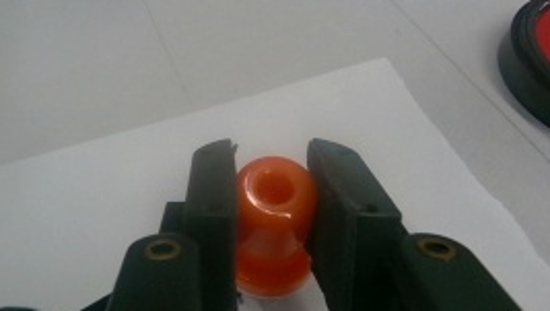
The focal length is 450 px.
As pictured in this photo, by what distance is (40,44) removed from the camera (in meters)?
0.163

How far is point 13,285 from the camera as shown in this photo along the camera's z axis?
0.364 ft

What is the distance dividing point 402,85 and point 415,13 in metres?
0.041

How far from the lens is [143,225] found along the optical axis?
123 mm

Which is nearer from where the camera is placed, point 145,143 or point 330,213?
point 330,213

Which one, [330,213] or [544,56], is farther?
[544,56]

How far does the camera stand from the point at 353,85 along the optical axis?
157 millimetres

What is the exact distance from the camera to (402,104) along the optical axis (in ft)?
0.501

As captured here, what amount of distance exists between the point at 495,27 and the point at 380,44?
0.046m

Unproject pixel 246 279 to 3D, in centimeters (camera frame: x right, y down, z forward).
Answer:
(-0.6, 2.6, 9.6)

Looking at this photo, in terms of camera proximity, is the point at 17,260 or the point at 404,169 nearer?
the point at 17,260

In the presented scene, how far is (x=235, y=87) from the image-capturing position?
0.506 ft

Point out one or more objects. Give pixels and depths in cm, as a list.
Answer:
- white paper (64,217): 12.3 cm
- orange stamp (272,227): 8.9 cm

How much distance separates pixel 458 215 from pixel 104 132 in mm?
109

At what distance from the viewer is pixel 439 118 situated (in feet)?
0.492

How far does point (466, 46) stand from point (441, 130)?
0.043m

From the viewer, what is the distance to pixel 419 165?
0.139 metres

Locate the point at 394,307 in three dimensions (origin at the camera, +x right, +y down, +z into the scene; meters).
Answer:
(0.019, 0.024, 0.073)
